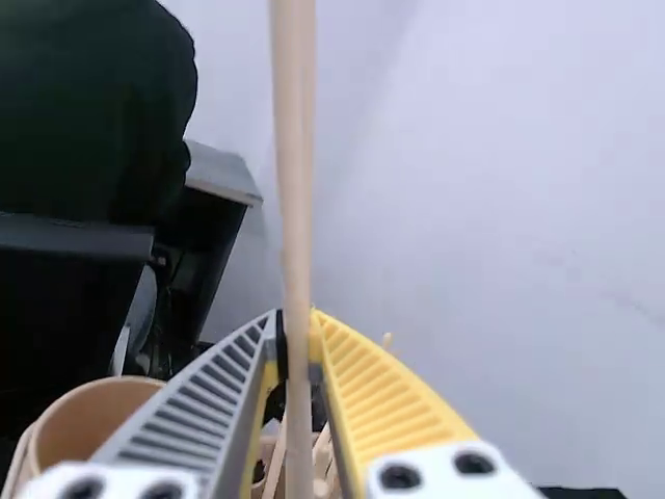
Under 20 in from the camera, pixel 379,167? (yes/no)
No
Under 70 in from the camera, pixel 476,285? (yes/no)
Yes
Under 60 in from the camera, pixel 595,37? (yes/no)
Yes
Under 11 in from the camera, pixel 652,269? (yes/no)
No
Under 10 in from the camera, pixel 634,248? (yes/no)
No
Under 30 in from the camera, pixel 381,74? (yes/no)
No
